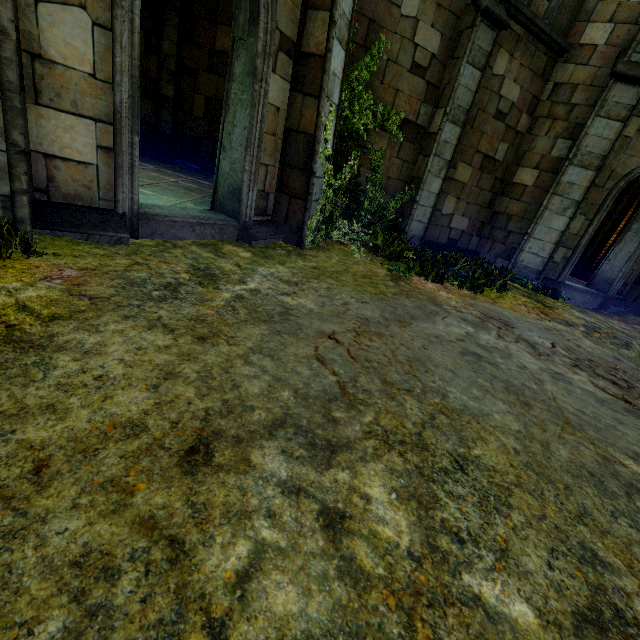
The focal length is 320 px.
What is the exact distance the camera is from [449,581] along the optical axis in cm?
143

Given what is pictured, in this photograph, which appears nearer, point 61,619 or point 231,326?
point 61,619

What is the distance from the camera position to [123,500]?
4.46ft

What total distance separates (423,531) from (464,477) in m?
0.56

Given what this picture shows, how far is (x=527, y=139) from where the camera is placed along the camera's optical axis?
9406 millimetres

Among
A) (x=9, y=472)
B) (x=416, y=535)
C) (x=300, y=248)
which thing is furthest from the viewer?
(x=300, y=248)

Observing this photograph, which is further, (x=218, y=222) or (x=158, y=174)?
(x=158, y=174)

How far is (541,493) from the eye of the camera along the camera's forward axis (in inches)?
81.3

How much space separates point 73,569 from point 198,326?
1.78 meters

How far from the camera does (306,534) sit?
1.44 m

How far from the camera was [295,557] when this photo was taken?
135 centimetres

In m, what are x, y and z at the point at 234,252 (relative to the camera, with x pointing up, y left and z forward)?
(1.05, 1.33, 4.98)

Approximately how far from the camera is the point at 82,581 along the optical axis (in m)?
1.10

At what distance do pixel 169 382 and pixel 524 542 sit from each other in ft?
7.22

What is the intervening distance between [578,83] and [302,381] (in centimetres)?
1166

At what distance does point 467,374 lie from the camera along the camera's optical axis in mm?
3229

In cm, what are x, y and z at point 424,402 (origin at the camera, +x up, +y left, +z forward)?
(-67, -85, 260)

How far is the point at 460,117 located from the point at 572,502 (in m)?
8.43

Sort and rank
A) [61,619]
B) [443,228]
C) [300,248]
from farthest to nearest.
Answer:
[443,228] → [300,248] → [61,619]

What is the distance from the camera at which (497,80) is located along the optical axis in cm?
827

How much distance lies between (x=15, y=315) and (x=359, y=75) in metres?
7.38

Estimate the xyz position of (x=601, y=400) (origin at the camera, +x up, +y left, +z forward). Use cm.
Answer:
(-90, -314, 357)

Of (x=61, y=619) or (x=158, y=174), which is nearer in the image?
(x=61, y=619)
